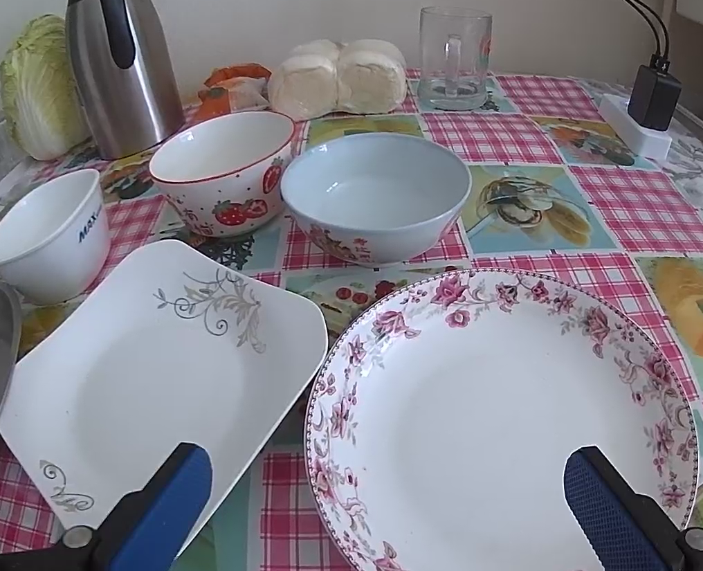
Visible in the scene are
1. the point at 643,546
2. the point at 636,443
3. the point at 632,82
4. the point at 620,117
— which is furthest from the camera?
the point at 632,82

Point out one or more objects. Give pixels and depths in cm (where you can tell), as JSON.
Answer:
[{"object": "round flowered plate", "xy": [501, 444], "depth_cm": 17.5}, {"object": "strawberry bowl", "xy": [224, 174]}, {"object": "glass mug", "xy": [457, 56]}, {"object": "square white plate", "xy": [162, 381], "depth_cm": 21.5}, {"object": "steel thermos", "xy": [121, 49], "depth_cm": 33.8}, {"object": "power adapter", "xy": [653, 101], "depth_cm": 33.6}]

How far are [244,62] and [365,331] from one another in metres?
0.554

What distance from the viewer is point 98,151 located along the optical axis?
487 mm

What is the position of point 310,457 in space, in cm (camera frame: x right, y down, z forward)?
(-1.7, 6.6, 15.5)

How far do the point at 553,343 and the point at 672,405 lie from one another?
0.074 meters

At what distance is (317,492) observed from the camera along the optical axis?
0.476 ft

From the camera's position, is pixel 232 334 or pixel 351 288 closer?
pixel 232 334

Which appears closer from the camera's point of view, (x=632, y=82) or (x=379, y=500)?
(x=379, y=500)

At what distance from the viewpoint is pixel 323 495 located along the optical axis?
0.478ft

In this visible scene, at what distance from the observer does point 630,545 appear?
0.059m

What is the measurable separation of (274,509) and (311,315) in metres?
0.094

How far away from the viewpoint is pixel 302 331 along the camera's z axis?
20.4cm

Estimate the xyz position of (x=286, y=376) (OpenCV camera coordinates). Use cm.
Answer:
(-3.0, 4.2, 19.1)

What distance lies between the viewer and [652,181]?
1.091ft

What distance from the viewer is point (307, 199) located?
0.263 meters

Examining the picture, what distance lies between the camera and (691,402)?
0.578 ft

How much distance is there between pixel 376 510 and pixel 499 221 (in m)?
0.220
